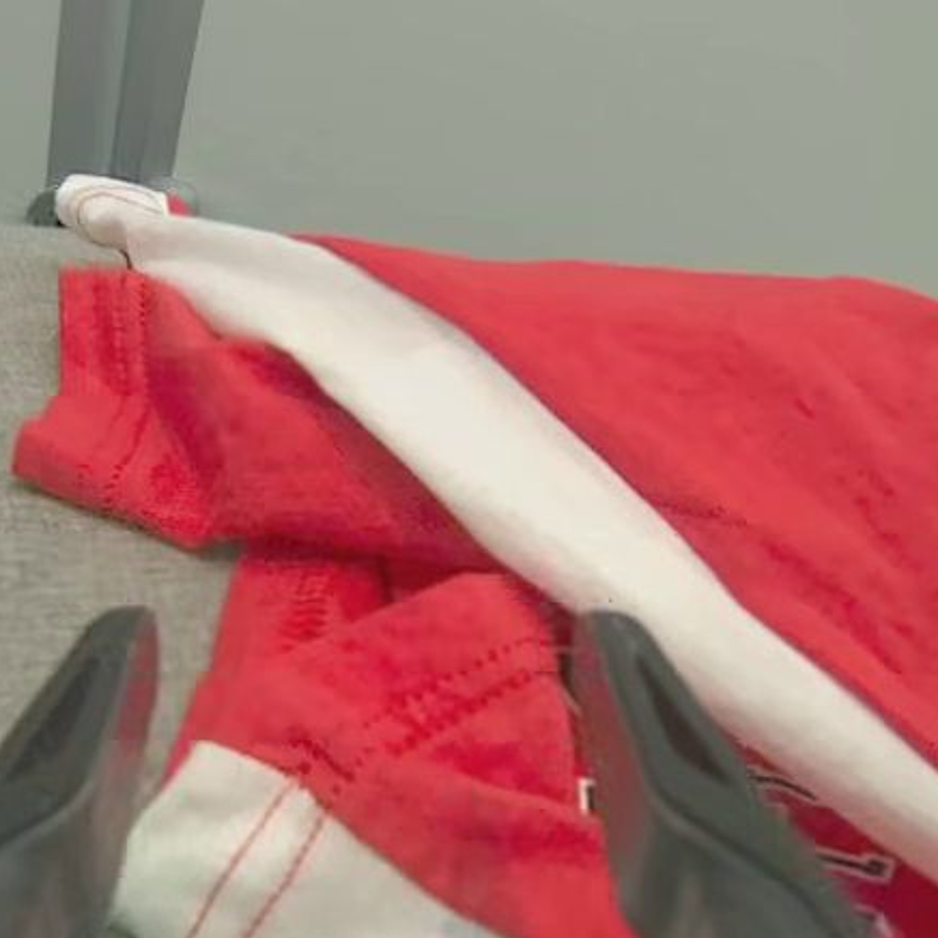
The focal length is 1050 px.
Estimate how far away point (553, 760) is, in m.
0.133
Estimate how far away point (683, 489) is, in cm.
15.5
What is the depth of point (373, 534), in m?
0.164
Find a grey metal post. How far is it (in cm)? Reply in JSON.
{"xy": [130, 16], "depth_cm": 51.0}
